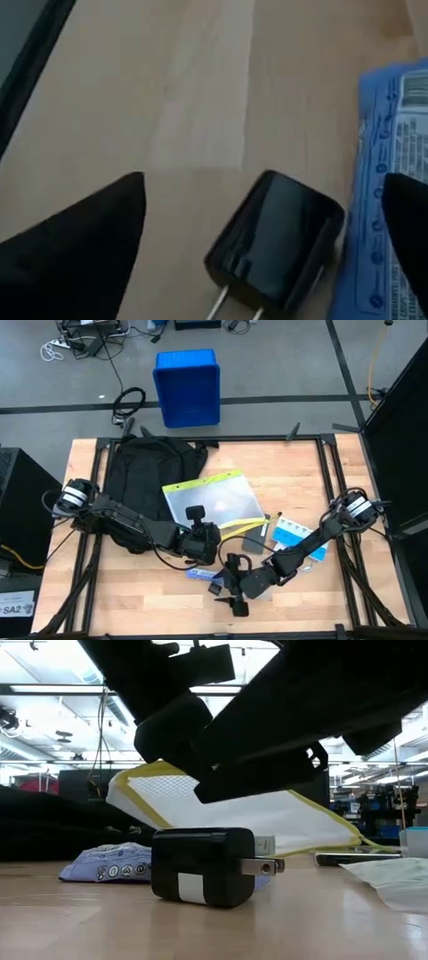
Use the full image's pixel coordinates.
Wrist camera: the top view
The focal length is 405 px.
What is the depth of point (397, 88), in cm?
17.2
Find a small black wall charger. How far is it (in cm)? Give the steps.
Pixel: (276, 245)
Edges: (219, 236), (308, 293)
Apparent size = √((308 − 219)² + (293 − 236)²) = 106 px
Physical size ≈ 3.2 cm
Distance = focal length × physical size / apparent size = 405 × 3.2 / 106 = 12.2 cm
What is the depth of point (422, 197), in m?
0.089
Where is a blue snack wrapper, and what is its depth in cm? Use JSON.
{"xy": [377, 151], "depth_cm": 15.5}
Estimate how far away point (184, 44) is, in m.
0.229
